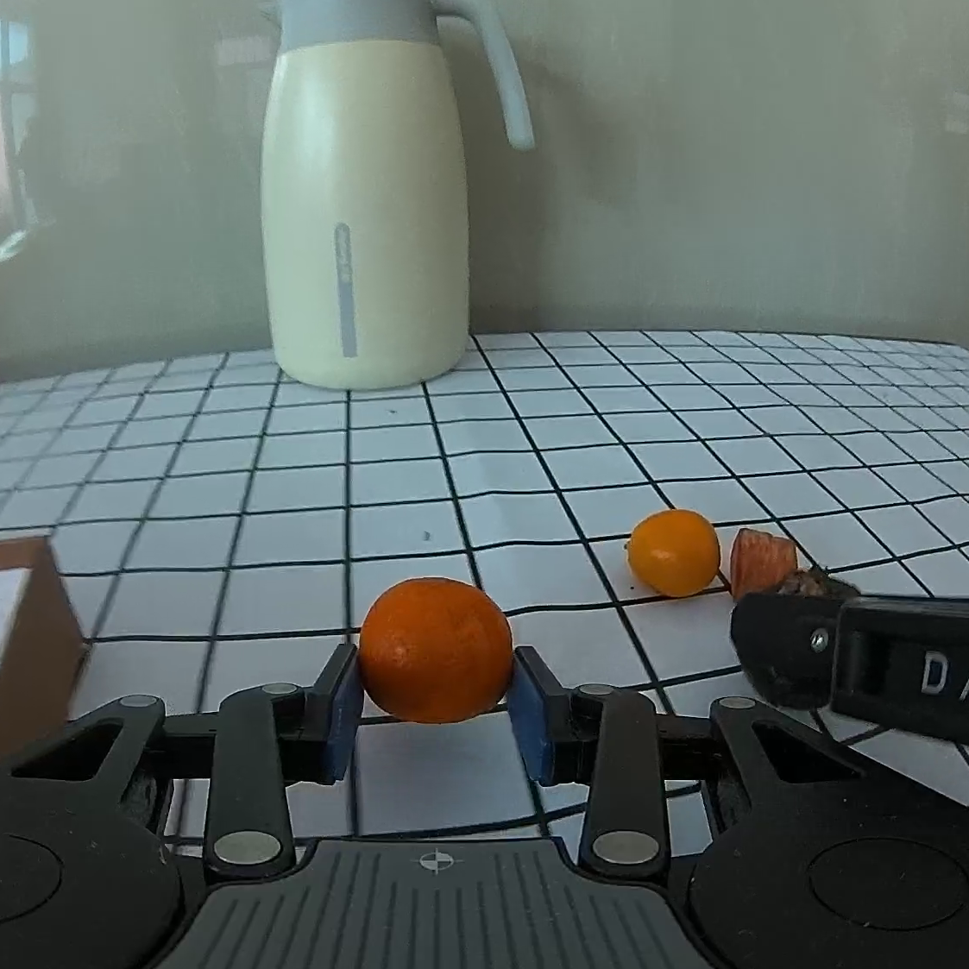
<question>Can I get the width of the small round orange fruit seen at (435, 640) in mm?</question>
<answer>That'd be about 33 millimeters.</answer>
